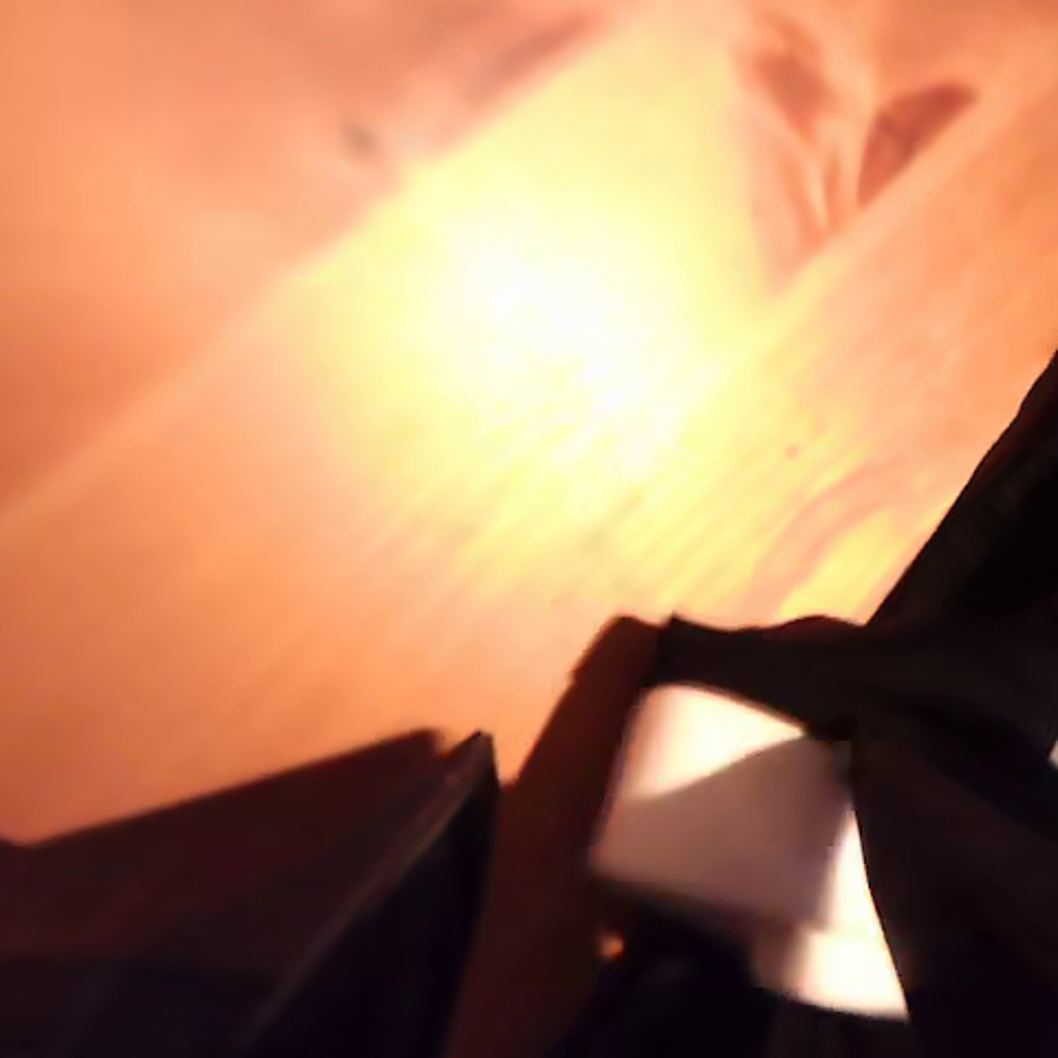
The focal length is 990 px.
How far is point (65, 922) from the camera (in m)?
0.128
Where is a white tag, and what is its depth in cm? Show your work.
Location: (743, 847)
Edge pixels: (732, 935), (833, 757)
Span in the image = sqrt((833 - 732)**2 + (935 - 757)**2) = 205 px
Real span ~ 2.8 cm
Distance = focal length * real span / span in the image = 990 * 2.8 / 205 = 13.5 cm
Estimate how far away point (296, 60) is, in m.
0.133
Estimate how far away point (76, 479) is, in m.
0.125
